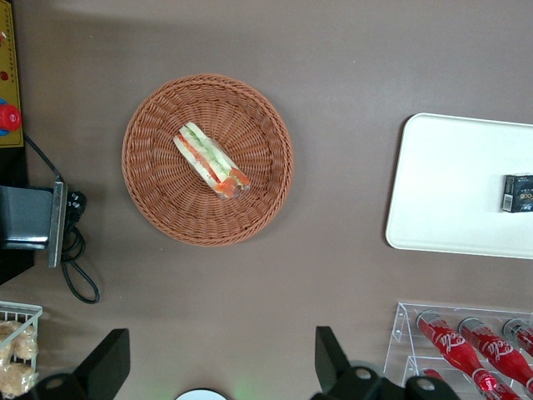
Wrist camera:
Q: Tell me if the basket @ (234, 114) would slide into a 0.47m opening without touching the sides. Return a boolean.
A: true
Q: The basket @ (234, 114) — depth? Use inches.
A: 22.6in
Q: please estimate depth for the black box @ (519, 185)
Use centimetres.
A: 61.6cm
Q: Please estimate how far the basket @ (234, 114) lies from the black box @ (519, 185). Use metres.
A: 0.557m
